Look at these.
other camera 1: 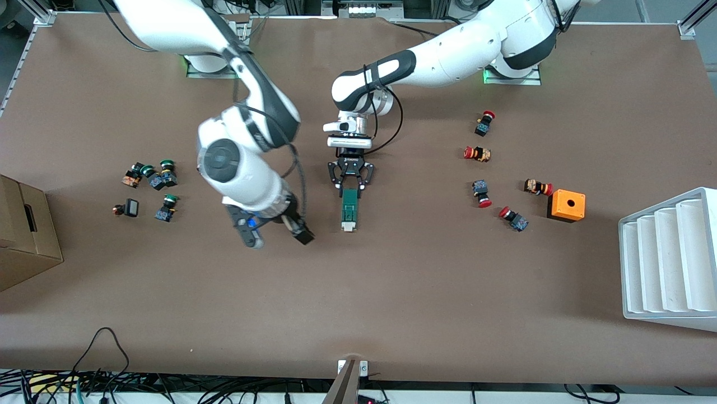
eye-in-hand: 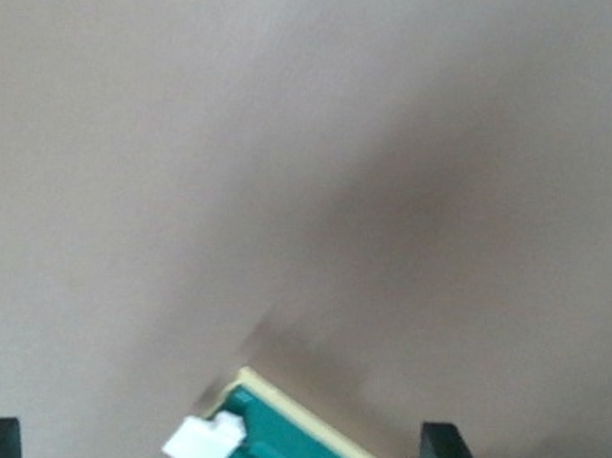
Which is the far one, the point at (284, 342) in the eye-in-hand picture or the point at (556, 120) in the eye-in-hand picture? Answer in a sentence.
Comparing the point at (556, 120) in the eye-in-hand picture and the point at (284, 342) in the eye-in-hand picture, the more distant object is the point at (284, 342) in the eye-in-hand picture.
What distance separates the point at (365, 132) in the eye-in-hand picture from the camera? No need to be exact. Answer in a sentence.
Looking through the camera, the point at (365, 132) in the eye-in-hand picture is about 32 cm away.
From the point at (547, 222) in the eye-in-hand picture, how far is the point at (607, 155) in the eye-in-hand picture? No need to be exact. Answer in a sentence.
The segment joining the point at (547, 222) in the eye-in-hand picture and the point at (607, 155) in the eye-in-hand picture has a length of 4 cm.
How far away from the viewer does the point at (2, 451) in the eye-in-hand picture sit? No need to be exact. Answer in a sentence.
The distance from the camera to the point at (2, 451) in the eye-in-hand picture is 14 cm.
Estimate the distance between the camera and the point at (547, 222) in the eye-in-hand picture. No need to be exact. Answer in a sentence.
The image puts the point at (547, 222) in the eye-in-hand picture at a depth of 32 cm.
